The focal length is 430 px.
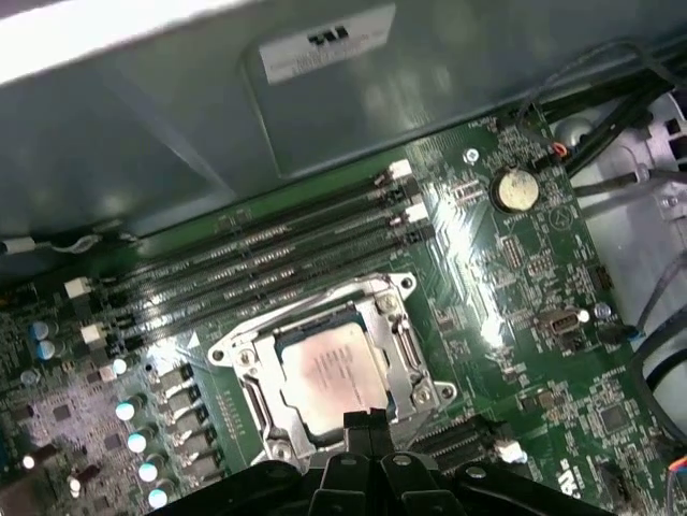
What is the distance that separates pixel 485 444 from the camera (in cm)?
19.6

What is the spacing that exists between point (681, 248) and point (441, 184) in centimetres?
14.0

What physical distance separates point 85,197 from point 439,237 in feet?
0.484

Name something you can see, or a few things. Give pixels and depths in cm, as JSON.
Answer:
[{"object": "square metal-framed socket", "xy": [242, 356], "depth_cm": 19.3}, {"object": "cpu", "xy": [327, 371], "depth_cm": 19.2}, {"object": "coin battery", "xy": [514, 190], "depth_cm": 20.3}]

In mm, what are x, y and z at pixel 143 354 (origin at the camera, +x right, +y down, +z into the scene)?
(-91, 42, 194)

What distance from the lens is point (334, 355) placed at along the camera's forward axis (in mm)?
193

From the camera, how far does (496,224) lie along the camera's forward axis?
20.8cm

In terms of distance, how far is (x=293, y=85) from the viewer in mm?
106

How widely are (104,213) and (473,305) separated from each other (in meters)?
0.164

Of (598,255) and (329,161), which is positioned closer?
(329,161)

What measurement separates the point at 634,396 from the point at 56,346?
0.276m

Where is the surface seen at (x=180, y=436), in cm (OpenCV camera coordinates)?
(-7.3, 8.0, 19.3)

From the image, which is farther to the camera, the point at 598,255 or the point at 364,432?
the point at 598,255

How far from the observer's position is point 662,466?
21.0 cm

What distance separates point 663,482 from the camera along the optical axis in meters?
0.210

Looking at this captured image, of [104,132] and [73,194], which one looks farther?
[73,194]

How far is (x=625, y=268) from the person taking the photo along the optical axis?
22.6cm

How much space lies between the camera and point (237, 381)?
0.197 meters
